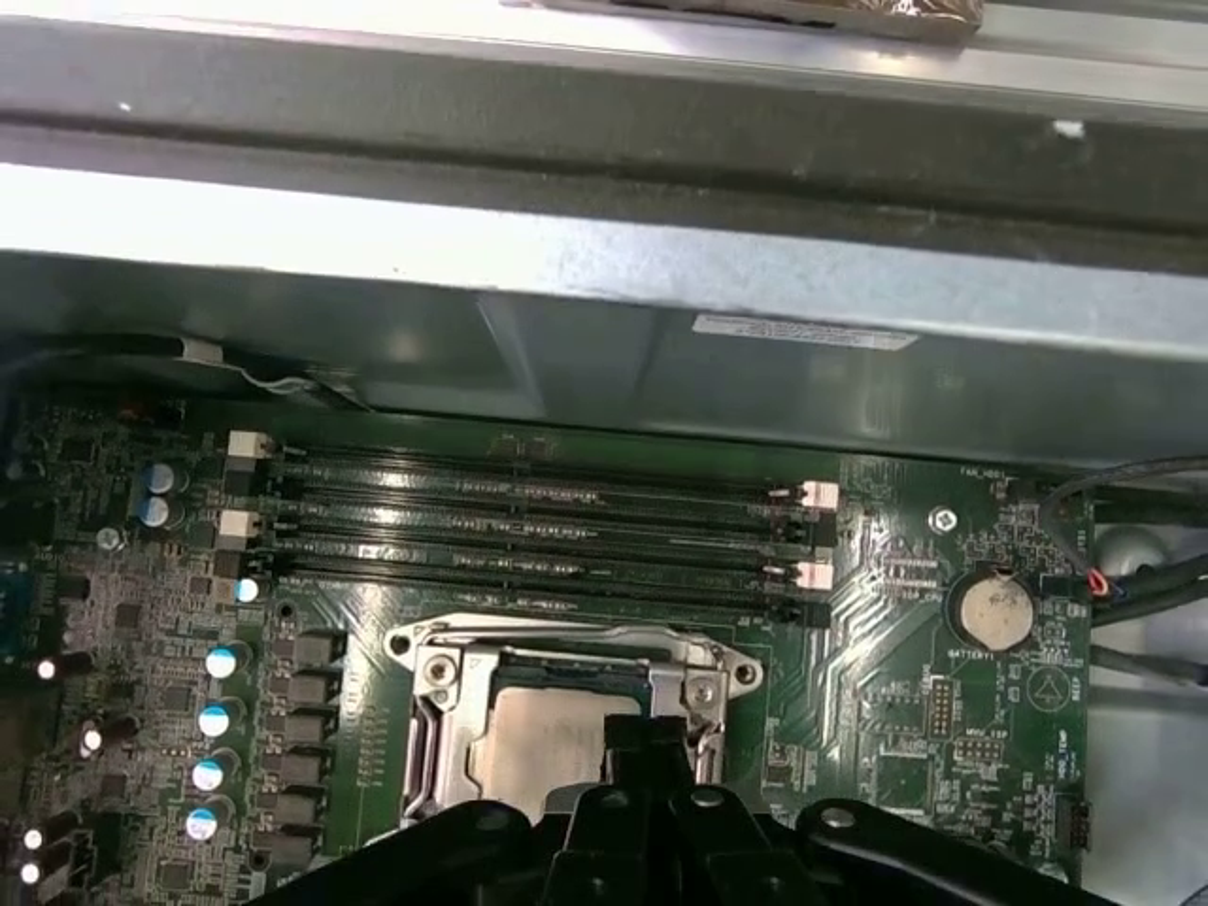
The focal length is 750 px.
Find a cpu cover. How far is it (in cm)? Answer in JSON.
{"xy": [567, 661], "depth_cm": 19.9}
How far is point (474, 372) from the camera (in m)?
0.162
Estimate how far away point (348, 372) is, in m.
0.178
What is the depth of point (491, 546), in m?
0.203
